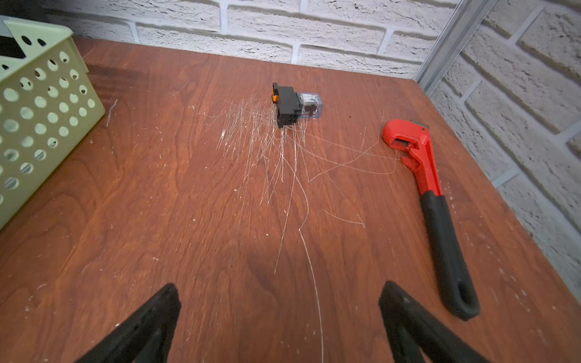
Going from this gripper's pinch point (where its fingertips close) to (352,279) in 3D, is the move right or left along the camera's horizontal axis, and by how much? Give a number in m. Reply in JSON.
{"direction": "right", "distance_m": 0.058}

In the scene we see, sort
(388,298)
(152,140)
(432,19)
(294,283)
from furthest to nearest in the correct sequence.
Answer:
(432,19)
(152,140)
(294,283)
(388,298)

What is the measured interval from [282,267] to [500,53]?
1.468ft

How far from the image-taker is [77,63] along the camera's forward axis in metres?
0.206

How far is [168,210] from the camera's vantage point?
0.187 meters

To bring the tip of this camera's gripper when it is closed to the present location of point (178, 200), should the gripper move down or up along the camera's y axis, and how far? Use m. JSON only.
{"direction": "up", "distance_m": 0.032}

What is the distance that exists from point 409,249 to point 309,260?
0.320ft

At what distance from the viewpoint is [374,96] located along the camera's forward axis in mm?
344

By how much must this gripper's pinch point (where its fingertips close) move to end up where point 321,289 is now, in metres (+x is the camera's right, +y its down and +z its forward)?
(0.030, 0.032, 0.068)

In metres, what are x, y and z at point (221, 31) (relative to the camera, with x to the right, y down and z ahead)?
(-0.115, -0.256, 0.379)

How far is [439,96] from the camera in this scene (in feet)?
1.370

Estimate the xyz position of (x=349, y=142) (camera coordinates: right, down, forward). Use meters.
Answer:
(0.087, -0.045, 0.267)

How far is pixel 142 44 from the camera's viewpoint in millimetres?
398

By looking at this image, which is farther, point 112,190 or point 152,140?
point 152,140

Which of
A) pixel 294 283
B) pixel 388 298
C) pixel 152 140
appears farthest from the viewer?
pixel 152 140

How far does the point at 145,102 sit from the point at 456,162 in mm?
422

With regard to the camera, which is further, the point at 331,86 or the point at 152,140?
the point at 331,86

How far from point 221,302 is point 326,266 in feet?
0.284

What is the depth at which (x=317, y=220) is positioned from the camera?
0.198m

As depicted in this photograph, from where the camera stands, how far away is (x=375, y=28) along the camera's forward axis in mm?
385

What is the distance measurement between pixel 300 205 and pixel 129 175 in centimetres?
17.3

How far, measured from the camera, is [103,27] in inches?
14.59

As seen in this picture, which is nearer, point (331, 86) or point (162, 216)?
point (162, 216)

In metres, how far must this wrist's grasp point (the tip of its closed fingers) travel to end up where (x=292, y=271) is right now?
0.076

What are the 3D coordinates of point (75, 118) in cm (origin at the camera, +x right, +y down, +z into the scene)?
(-21.5, -5.8, 21.0)

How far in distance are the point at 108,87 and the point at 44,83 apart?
0.378 ft

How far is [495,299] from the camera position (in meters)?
0.174
